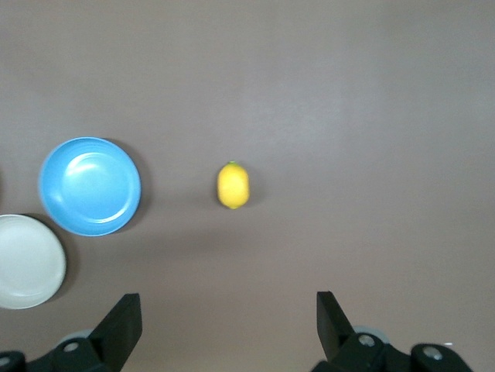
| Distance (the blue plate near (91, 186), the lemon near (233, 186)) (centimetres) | 29.6 |
